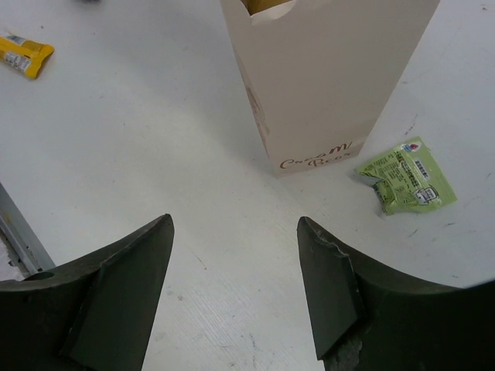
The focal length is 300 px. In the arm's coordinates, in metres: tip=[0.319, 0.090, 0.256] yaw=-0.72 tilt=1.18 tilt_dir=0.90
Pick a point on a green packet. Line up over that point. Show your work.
Green packet: pixel (404, 175)
Going straight down, the gripper lands at: (266, 257)
Offset right in the image ≈ 0.174 m
Offset up in the image ≈ 0.097 m
Image right, in the arm's axes = (cos(yaw), sin(yaw)) = (cos(-0.72), sin(-0.72)) = (0.752, -0.659)
Image up, in the arm's axes = (-sin(yaw), cos(yaw)) = (0.659, 0.752)
Move = offset right · image right + offset up · image up = 0.174 · (0.752, -0.659) + 0.097 · (0.659, 0.752) = (0.195, -0.042) m
Target = tip + move = (0.319, 0.090) + (0.195, -0.042) = (0.514, 0.048) m
Distance to move = √(0.195² + (-0.042)²) = 0.199 m
Lined up before the move (within 0.02 m)? 0.199 ≥ 0.02, so no
